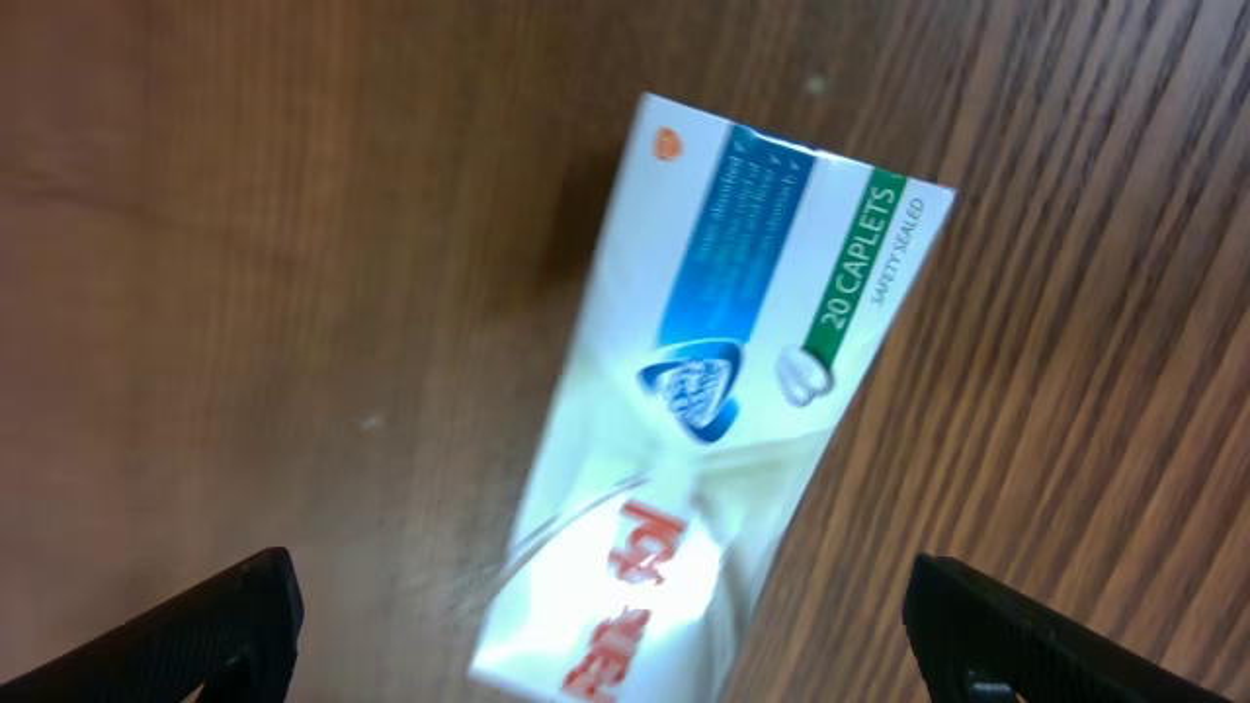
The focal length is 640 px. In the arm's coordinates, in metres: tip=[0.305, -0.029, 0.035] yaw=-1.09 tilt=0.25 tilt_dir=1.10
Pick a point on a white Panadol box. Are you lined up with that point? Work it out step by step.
White Panadol box: at (766, 241)
Going straight down, the gripper lands at: (635, 516)
Error right in the image ≈ 0.020 m
Error up in the image ≈ 0.049 m
Image right, in the arm's axes = (cos(yaw), sin(yaw)) = (cos(-1.09), sin(-1.09)) = (0.462, -0.887)
Image up, in the arm's axes = (-sin(yaw), cos(yaw)) = (0.887, 0.462)
Move = error right * image right + error up * image up = 0.020 * (0.462, -0.887) + 0.049 * (0.887, 0.462) = (0.053, 0.005) m
Target = tip + move = (0.305, -0.029) + (0.053, 0.005) = (0.358, -0.024) m
Distance to move = sqrt(0.053^2 + 0.005^2) = 0.053 m
Lined up (within 0.02 m)? 0.053 >= 0.02, so no
